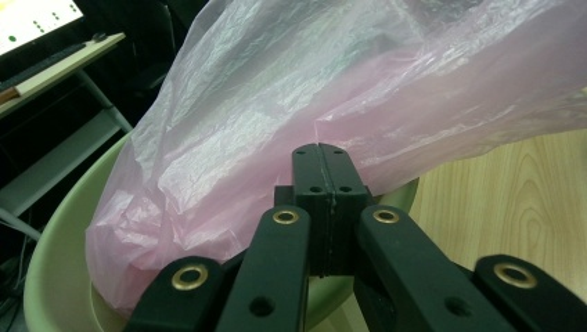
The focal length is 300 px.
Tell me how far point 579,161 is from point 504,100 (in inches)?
11.68

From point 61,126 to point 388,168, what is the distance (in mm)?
2073

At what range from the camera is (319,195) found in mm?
81

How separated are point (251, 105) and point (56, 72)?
1.499m

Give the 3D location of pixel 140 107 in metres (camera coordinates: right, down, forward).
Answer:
(-1.048, -0.404, 2.063)

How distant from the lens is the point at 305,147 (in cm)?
12.1

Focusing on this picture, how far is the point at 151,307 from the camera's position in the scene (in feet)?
0.170

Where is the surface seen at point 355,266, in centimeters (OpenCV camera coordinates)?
(1.8, 2.9, 8.5)

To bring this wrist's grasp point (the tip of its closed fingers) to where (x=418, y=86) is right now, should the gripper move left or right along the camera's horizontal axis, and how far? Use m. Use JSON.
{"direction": "right", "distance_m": 0.038}

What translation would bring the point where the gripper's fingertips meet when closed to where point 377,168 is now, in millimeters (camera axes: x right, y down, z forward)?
(26, -6, 16)

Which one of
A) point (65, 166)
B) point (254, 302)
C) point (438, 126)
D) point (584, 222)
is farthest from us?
point (65, 166)

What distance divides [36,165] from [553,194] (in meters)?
2.035

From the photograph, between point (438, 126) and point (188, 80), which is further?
point (188, 80)

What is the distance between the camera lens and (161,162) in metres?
0.166

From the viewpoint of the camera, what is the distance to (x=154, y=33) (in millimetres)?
1913

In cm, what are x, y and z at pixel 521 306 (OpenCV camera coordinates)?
(3.9, 2.4, 5.1)

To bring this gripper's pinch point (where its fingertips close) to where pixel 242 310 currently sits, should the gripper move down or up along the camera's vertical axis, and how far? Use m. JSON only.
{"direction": "down", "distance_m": 0.017}

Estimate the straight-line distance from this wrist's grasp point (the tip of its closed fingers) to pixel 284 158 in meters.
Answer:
0.032

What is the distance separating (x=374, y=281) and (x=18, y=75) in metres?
1.908

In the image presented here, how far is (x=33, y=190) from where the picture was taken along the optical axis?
1526mm

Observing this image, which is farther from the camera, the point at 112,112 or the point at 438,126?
the point at 112,112

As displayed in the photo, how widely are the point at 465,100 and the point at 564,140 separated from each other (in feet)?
1.075

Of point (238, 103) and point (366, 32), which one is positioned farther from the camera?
point (238, 103)

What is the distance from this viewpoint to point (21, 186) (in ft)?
4.897

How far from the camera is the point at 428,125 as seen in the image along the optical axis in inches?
4.74

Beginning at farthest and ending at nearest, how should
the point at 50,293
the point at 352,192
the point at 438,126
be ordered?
the point at 50,293 > the point at 438,126 > the point at 352,192

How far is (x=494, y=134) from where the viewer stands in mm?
123
